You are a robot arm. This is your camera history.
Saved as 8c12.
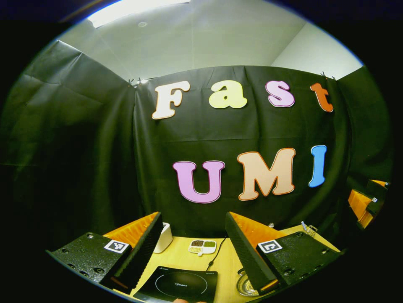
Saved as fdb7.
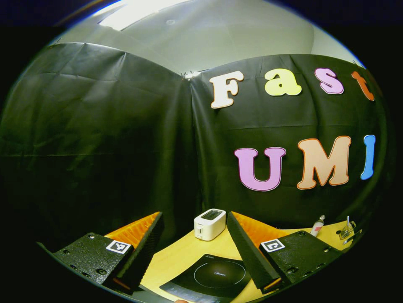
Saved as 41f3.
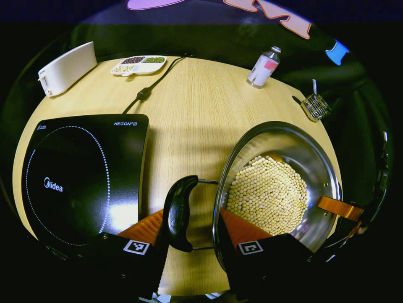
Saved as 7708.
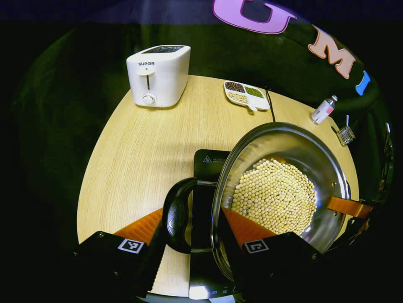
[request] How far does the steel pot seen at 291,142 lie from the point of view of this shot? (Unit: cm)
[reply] Estimated at 19.1 centimeters.
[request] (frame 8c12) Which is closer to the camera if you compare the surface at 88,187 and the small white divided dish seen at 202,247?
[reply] That would be the surface at 88,187.
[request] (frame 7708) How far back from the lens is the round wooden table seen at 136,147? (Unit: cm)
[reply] Roughly 25.4 centimeters.
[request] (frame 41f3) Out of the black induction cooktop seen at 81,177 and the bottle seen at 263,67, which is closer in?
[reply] I'd say the black induction cooktop.
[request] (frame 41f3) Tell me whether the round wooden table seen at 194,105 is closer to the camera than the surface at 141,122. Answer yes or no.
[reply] No
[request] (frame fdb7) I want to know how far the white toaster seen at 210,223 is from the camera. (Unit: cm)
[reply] I'd say 58.5 centimeters.
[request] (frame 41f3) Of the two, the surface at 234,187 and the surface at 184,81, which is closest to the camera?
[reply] Pretty sure it's the surface at 234,187.
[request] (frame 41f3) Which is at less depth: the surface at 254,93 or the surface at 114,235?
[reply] It looks like the surface at 114,235 is nearer.
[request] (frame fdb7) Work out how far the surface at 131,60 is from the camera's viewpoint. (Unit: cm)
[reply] It's about 49.5 centimeters away.
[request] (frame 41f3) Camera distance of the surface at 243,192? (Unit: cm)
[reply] About 17.7 centimeters.
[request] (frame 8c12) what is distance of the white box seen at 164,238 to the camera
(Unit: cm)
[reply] 57.5 centimeters or so.
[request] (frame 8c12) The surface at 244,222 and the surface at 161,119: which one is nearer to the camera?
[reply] Pretty sure it's the surface at 244,222.
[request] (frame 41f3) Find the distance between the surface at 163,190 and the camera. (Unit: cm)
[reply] Looks like 16.9 centimeters.
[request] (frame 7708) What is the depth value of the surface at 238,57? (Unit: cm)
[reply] I'd say 38.9 centimeters.
